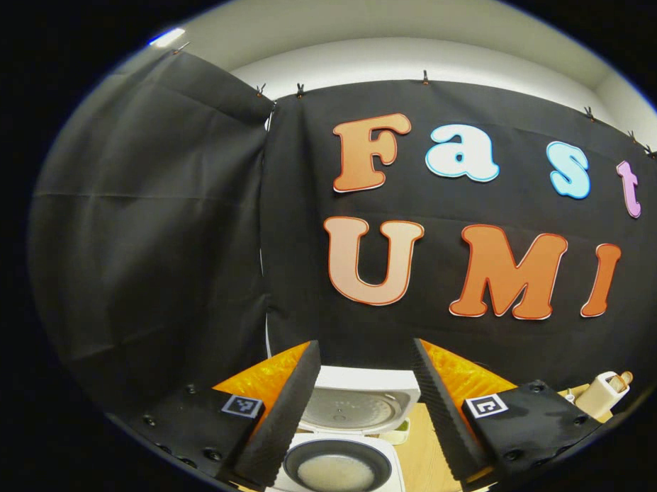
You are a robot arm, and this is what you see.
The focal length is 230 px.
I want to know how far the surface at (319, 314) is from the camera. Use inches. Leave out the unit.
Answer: 33.0
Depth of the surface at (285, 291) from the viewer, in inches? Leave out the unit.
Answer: 36.0
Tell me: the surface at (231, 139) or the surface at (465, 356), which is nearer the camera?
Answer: surface at (465, 356)
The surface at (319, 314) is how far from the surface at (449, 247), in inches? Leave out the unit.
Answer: 21.7
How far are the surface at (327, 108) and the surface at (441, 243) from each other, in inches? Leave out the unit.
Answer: 32.3
